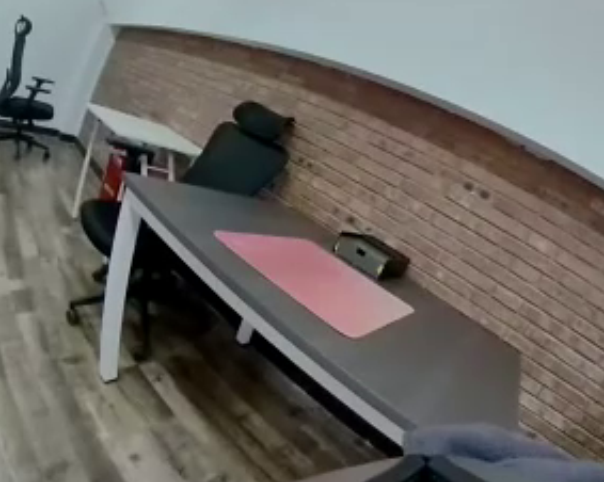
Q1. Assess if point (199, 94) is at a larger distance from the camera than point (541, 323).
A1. yep

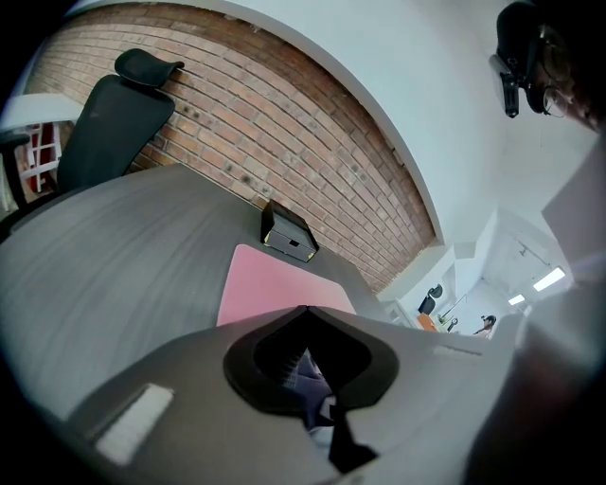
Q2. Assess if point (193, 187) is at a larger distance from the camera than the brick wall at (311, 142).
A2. nope

